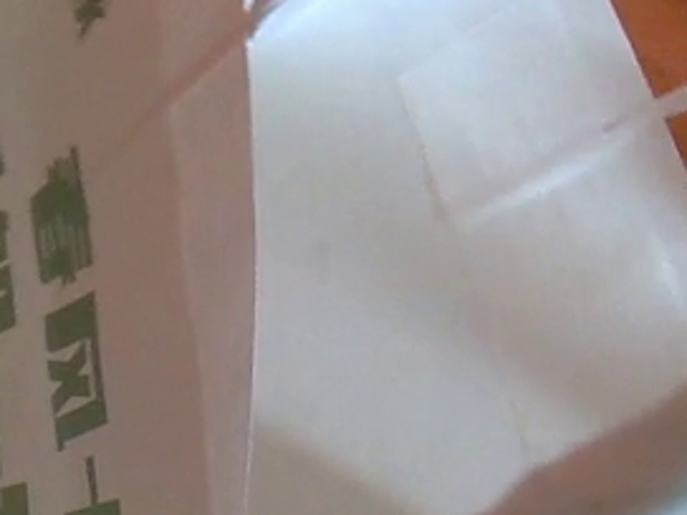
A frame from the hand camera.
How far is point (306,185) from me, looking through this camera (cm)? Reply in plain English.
About 22.9 cm from the camera.
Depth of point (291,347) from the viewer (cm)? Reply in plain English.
Point (291,347) sits about 22.3 cm away.
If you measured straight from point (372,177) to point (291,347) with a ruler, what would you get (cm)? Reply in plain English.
About 4.3 cm.
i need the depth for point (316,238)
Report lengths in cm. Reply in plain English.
22.8 cm from the camera.
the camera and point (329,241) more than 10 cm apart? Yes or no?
Yes.
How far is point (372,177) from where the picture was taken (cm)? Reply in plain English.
That's 23.2 cm.
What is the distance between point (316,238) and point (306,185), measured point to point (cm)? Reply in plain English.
Straight line: 1.2 cm.
